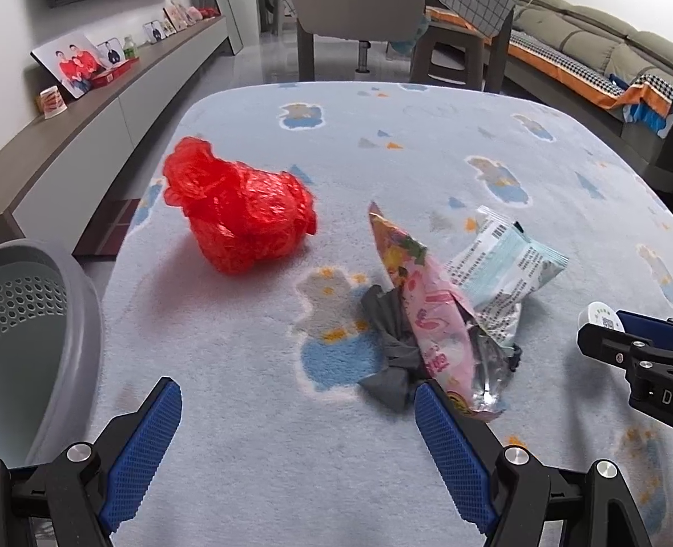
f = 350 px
Of the pair the crumpled red bag near (x=242, y=210) and the spot at pixel (x=283, y=494), the one farther out is the crumpled red bag near (x=242, y=210).
The camera is separated from the spot at pixel (x=447, y=286) by 164 millimetres.
Along the camera's viewing axis, the cap near (x=597, y=314) is 173 millimetres out.
In this image, the depth of the spot at pixel (x=524, y=276) is roughly 183 millimetres.
Seen from the camera, the chair near (x=356, y=16) lies further off than the pale blue packet near (x=504, y=268) by about 556 millimetres.
Of the spot at pixel (x=201, y=24) and the pink wrapper near (x=436, y=313), the one sitting further away is the spot at pixel (x=201, y=24).
Comparing the spot at pixel (x=63, y=49) with the dark crumpled bag near (x=385, y=359), the object at greater depth is the spot at pixel (x=63, y=49).
